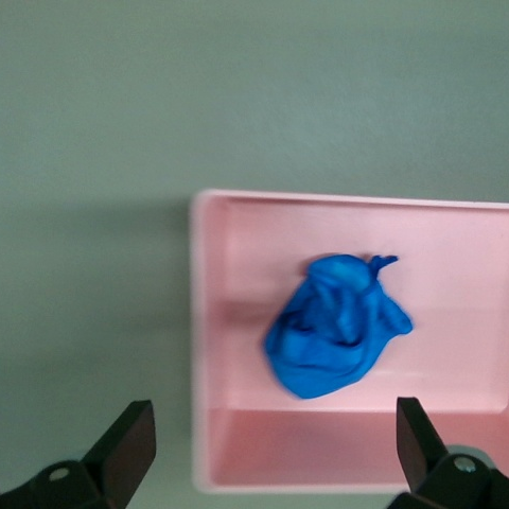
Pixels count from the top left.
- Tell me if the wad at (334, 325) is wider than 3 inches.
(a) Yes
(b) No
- (a)
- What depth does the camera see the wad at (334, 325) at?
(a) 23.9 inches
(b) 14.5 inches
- (b)
